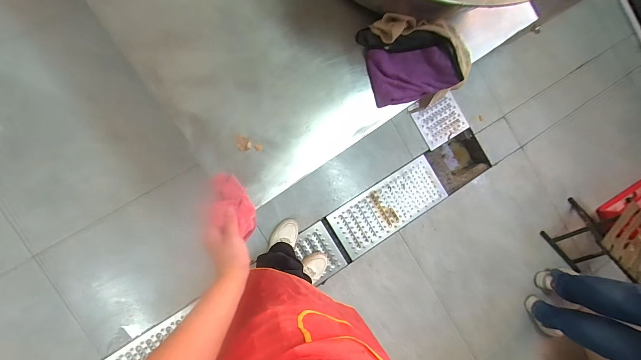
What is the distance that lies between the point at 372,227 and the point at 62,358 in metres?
1.407

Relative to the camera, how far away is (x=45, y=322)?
3.986 feet

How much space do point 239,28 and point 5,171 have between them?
1253 millimetres

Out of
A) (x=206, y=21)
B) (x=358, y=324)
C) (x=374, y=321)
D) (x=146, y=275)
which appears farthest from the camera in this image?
(x=374, y=321)

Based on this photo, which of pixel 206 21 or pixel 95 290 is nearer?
pixel 206 21

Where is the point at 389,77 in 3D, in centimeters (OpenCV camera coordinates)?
(13.7, -20.2, 59.1)

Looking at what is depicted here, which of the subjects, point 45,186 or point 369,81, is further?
point 45,186

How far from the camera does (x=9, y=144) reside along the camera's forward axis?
1.166 m

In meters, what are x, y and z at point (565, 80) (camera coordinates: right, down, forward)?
(1.309, -0.533, 1.596)

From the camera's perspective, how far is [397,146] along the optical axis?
4.740 ft

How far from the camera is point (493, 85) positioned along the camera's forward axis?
5.072 ft

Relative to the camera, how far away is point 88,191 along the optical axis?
1231 millimetres

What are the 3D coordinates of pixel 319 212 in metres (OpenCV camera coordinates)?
(-0.005, 0.154, 1.421)

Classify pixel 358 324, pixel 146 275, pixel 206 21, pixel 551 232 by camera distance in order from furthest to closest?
pixel 551 232
pixel 146 275
pixel 358 324
pixel 206 21

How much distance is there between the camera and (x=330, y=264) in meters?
1.376

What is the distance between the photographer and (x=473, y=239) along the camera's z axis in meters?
1.515

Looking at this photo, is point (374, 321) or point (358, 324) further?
point (374, 321)

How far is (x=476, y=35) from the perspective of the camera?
0.670 m

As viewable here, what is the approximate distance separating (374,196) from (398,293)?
0.488 m

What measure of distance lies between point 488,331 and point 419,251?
22.22 inches

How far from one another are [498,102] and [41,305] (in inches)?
89.33

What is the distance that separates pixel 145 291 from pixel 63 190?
1.717 feet

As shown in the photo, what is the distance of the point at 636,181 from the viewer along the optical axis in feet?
5.117
